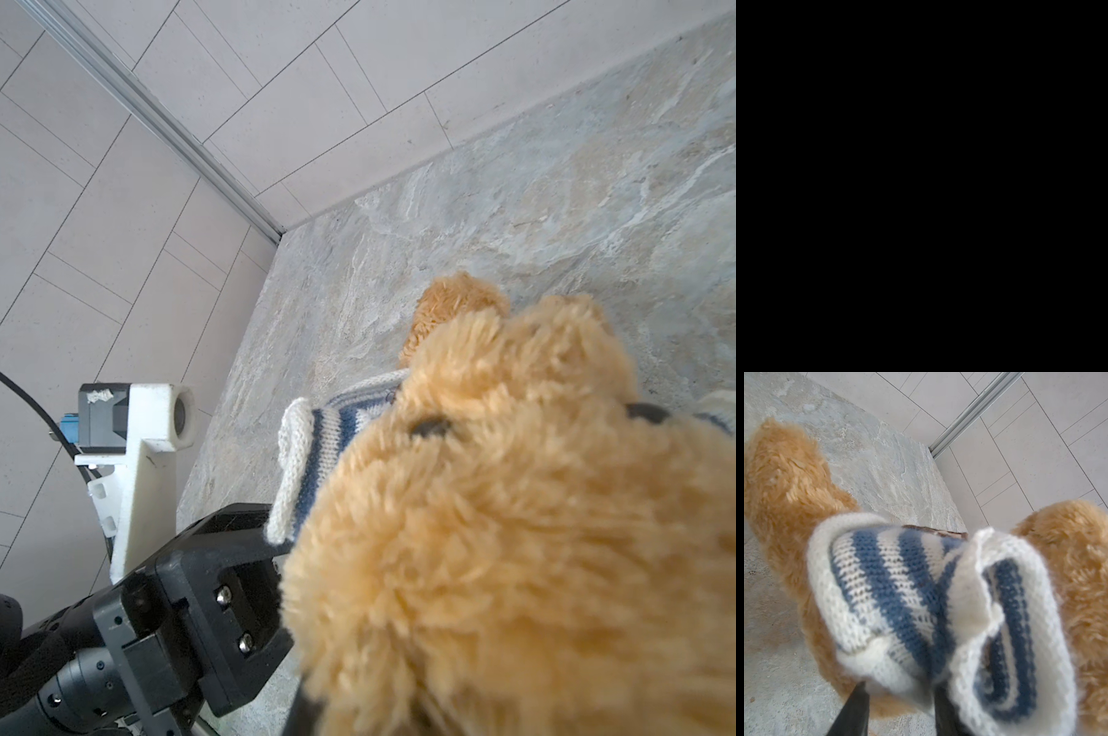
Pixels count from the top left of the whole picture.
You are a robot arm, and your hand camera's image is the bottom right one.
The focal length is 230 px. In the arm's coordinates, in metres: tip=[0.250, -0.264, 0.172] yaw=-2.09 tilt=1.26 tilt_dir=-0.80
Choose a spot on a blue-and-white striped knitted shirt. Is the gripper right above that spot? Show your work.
Blue-and-white striped knitted shirt: pixel (904, 597)
Going straight down, the gripper lands at: (898, 693)
Error right in the image ~ -0.023 m, ignoring height (the point only appears right of the landing spot because of the viewpoint)
Error up in the image ~ 0.020 m
Image right, in the arm's axes = (cos(yaw), sin(yaw)) = (cos(-2.09), sin(-2.09)) = (-0.496, -0.868)
Image up, in the arm's axes = (-sin(yaw), cos(yaw)) = (0.868, -0.496)
Move = error right * image right + error up * image up = -0.023 * (-0.496, -0.868) + 0.020 * (0.868, -0.496) = (0.029, 0.010) m
Target = tip + move = (0.250, -0.264) + (0.029, 0.010) = (0.279, -0.254) m
Length of the move = sqrt(0.029**2 + 0.010**2) = 0.031 m
Lined up (within 0.02 m)? 0.031 >= 0.02, so no
